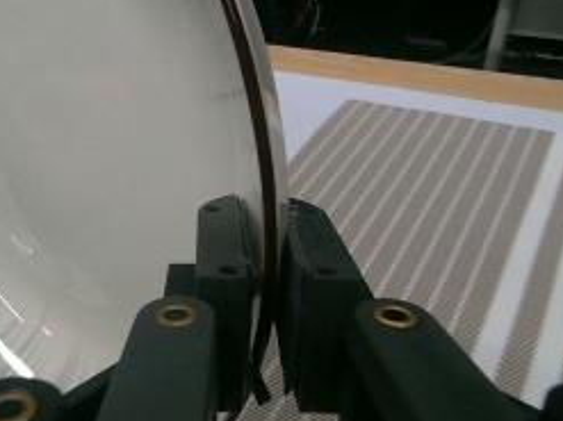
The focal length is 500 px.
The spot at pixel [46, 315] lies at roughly 170 millimetres from the camera.
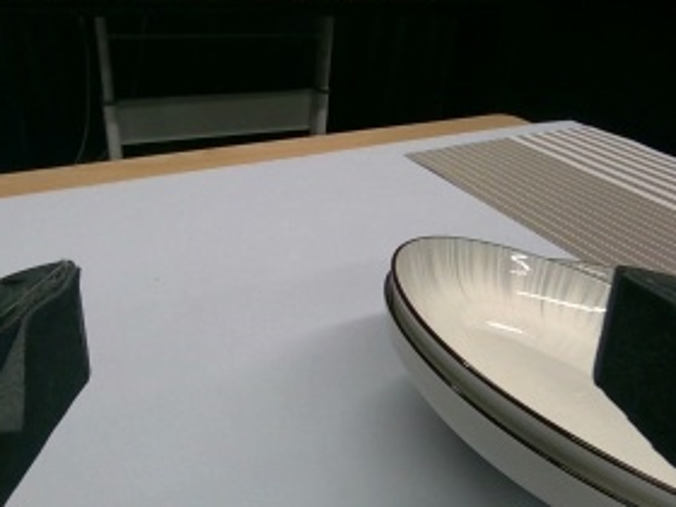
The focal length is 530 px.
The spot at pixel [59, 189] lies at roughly 412 millimetres from the camera.
